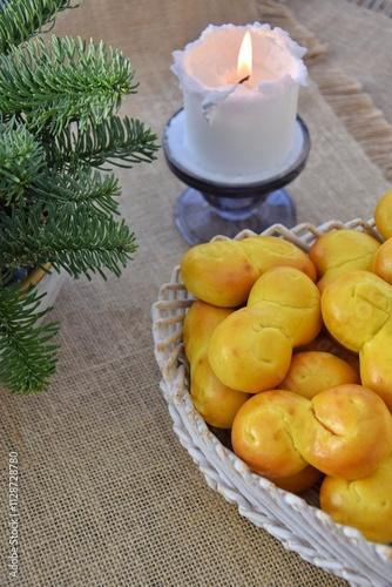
Operator: i need the depth for the white pillar candle located at [237, 103]
Measure in centimeters.
Robot: 66.9 cm
Operator: In terms of distance to the camera, which is greater: pixel [275, 1] or the golden yellow bun located at [237, 267]?
Robot: pixel [275, 1]
Operator: Find out if pixel [124, 362] is farther than 30 cm from the camera
True or false?
Robot: true
Operator: Is it pixel [267, 454] or pixel [143, 243] that's closer to the camera?
Robot: pixel [267, 454]
Operator: The golden yellow bun located at [237, 267] from the white pillar candle located at [237, 103], distance (centimeters)?
Robot: 11.9 cm
Operator: Estimate the distance that separates pixel [267, 454] and pixel [143, 243]. Measure in centimeters.
Robot: 25.1 cm
